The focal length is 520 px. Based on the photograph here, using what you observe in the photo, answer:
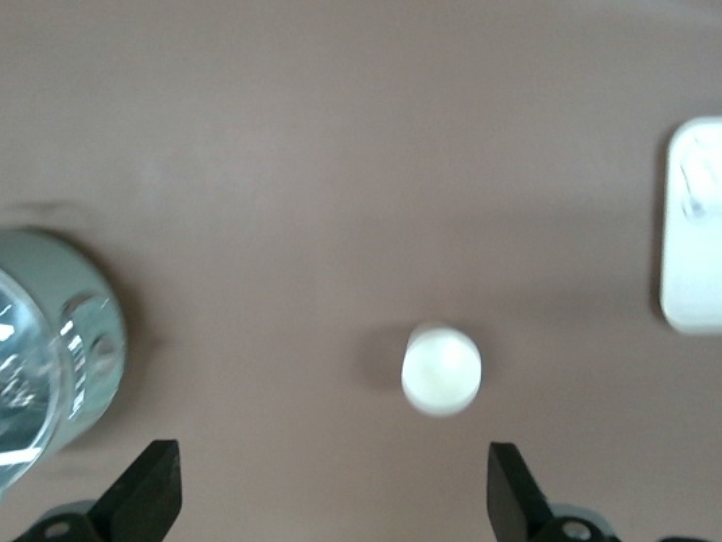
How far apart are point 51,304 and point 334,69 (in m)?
0.358

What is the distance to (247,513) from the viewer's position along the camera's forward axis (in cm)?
62.4

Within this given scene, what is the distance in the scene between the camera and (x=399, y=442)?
23.82 inches

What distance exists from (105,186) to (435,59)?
15.02 inches

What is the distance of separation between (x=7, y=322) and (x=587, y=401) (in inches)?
24.60

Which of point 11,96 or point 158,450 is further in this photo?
point 11,96

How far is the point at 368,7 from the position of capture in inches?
21.20

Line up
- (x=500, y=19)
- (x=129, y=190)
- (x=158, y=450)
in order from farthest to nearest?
(x=129, y=190)
(x=500, y=19)
(x=158, y=450)

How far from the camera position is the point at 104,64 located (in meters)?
0.555

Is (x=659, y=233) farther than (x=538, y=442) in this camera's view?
No

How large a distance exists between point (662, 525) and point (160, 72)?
2.520 feet

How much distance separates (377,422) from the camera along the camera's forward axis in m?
0.602

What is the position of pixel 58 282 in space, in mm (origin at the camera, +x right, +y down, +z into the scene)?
(-289, 11, 498)

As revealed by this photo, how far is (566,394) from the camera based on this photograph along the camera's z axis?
590 millimetres

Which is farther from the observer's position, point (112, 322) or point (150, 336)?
point (150, 336)

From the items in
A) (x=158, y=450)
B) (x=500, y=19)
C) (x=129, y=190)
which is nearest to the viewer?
(x=158, y=450)

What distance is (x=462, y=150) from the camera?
1.824ft

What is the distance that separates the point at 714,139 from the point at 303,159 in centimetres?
43.5

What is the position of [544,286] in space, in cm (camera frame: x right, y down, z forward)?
(20.3, 1.7, 57.4)

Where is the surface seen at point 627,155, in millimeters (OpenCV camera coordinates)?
(284, -123, 551)

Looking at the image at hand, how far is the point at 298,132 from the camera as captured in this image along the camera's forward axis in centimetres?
55.9

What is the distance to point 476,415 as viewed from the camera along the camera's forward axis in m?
0.598

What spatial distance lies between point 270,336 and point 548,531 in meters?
0.504
